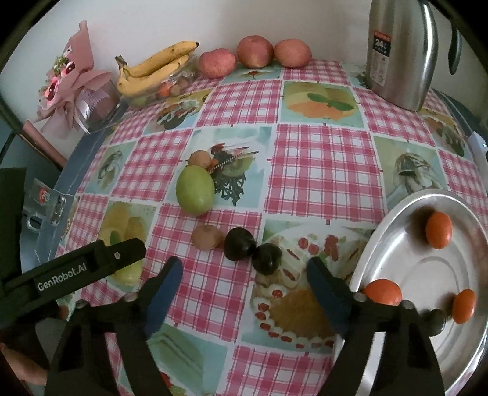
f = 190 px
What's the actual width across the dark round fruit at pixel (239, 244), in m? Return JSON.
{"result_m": 0.027}

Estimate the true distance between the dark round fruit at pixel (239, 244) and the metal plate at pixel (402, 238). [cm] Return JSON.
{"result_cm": 15.2}

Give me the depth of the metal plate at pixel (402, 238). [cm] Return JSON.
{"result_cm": 12.5}

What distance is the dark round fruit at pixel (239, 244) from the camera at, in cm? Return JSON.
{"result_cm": 14.7}

